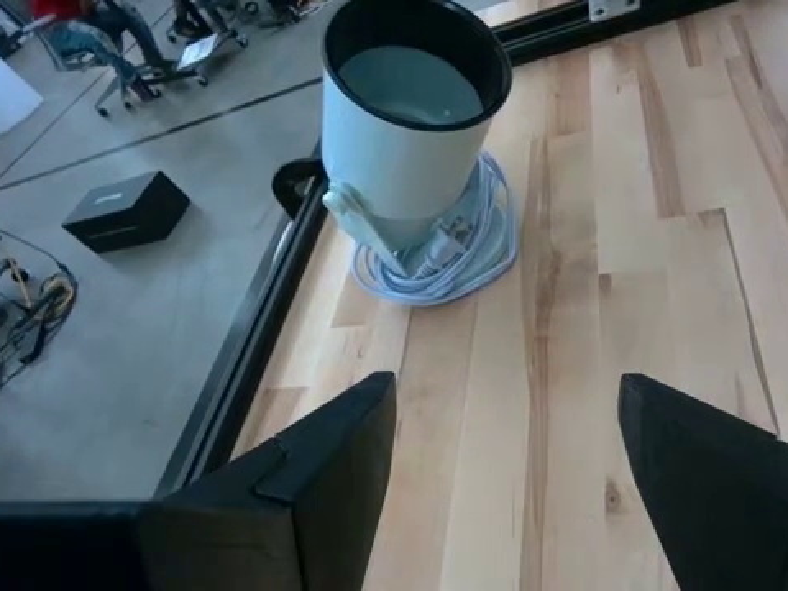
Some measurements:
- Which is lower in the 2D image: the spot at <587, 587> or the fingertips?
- In the 2D image, the spot at <587, 587> appears lower than the fingertips.
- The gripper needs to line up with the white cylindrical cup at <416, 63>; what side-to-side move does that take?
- My estimate is 41 mm to the left.
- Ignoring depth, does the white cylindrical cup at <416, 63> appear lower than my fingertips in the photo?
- No.
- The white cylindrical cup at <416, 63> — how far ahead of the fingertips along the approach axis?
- 305 mm or so.
